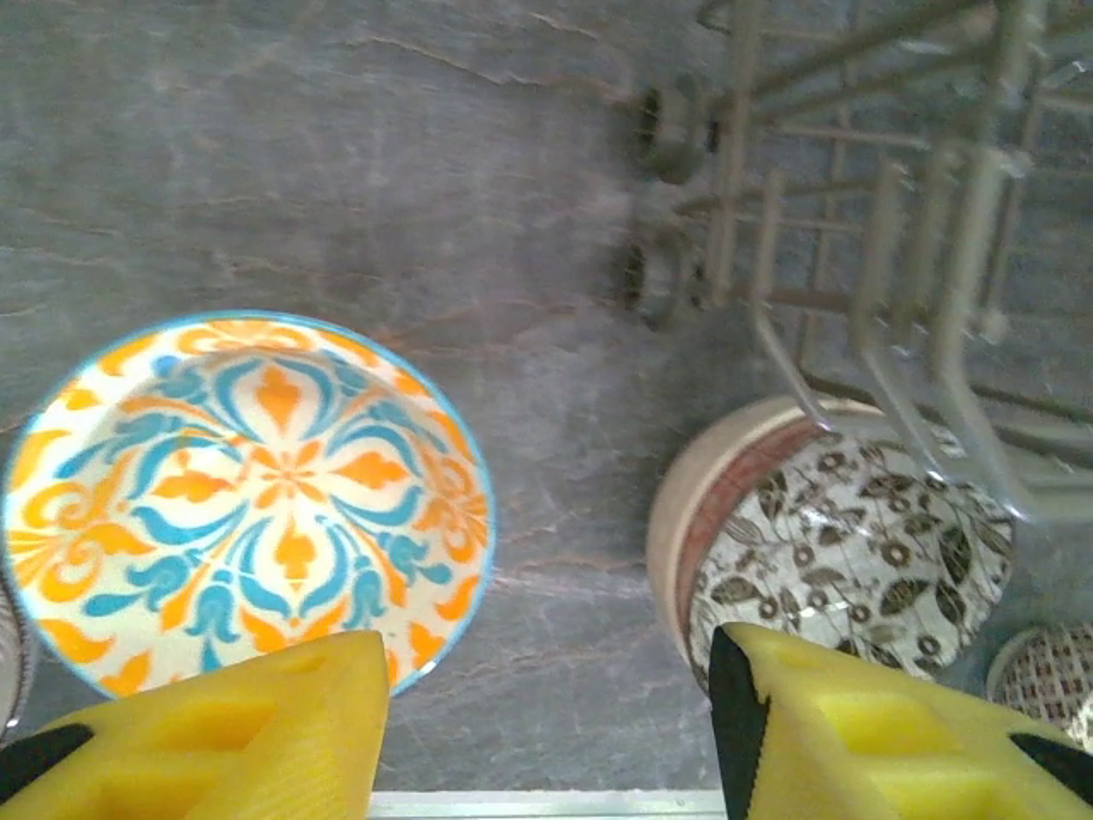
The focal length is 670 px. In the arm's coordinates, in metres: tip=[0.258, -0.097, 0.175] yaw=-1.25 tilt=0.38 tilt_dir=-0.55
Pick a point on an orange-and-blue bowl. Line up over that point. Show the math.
Orange-and-blue bowl: pixel (248, 497)
Going straight down, the gripper lands at: (445, 465)
Gap right in the picture ≈ -0.059 m
Gap up in the picture ≈ -0.017 m
Picture right, in the arm's axes = (cos(yaw), sin(yaw)) = (cos(-1.25), sin(-1.25)) = (0.315, -0.949)
Picture up, in the arm's axes = (-sin(yaw), cos(yaw)) = (0.949, 0.315)
Move = gap right × picture right + gap up × picture up = -0.059 × (0.315, -0.949) + (-0.017) × (0.949, 0.315) = (-0.035, 0.051) m
Goal = tip + move = (0.258, -0.097) + (-0.035, 0.051) = (0.223, -0.046) m
Length of the move = √((-0.035)² + 0.051²) = 0.062 m
Already lined up (within 0.02 m)? 0.062 ≥ 0.02, so no
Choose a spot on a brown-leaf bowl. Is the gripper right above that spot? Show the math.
Brown-leaf bowl: pixel (837, 530)
Going straight down, the gripper lands at: (445, 465)
Gap right in the picture ≈ 0.153 m
Gap up in the picture ≈ -0.049 m
Picture right, in the arm's axes = (cos(yaw), sin(yaw)) = (cos(-1.25), sin(-1.25)) = (0.315, -0.949)
Picture up, in the arm's axes = (-sin(yaw), cos(yaw)) = (0.949, 0.315)
Move = gap right × picture right + gap up × picture up = 0.153 × (0.315, -0.949) + (-0.049) × (0.949, 0.315) = (0.002, -0.161) m
Goal = tip + move = (0.258, -0.097) + (0.002, -0.161) = (0.260, -0.258) m
Length of the move = √(0.002² + (-0.161)²) = 0.161 m
Lined up (within 0.02 m)? 0.161 ≥ 0.02, so no
